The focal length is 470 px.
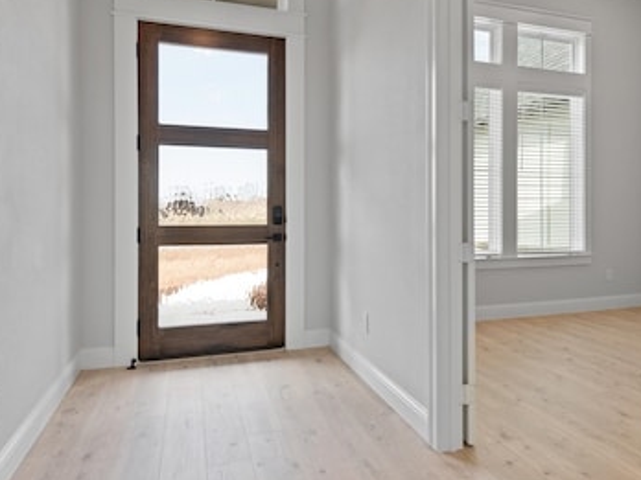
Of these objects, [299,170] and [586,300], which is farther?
[586,300]

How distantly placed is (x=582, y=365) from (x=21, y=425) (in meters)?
3.30

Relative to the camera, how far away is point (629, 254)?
4966 mm

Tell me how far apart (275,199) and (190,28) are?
1.37 meters

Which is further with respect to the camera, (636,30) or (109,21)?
(636,30)

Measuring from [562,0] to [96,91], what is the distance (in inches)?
177

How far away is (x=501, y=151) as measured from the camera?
4582 mm

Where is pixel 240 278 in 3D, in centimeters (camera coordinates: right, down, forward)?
(-58, 27, 357)

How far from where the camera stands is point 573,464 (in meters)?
2.04

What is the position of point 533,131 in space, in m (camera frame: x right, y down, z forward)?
(2.18, -1.12, 4.66)

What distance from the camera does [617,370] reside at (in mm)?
3156

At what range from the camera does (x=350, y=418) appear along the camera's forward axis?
2.50m

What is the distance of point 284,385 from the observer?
2.96 m

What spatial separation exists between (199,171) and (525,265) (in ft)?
10.7

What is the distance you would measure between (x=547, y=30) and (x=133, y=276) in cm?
453

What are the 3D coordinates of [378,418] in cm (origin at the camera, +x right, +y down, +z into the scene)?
(31, 90, 249)

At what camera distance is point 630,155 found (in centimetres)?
489

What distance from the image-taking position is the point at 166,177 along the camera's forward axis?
3371mm

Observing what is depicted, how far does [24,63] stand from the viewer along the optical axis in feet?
6.93

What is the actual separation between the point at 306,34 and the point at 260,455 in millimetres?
2864

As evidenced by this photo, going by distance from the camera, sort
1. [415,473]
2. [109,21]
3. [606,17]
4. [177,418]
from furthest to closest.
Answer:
[606,17]
[109,21]
[177,418]
[415,473]

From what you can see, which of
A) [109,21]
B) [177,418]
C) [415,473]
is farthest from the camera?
[109,21]

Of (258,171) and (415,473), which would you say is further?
(258,171)
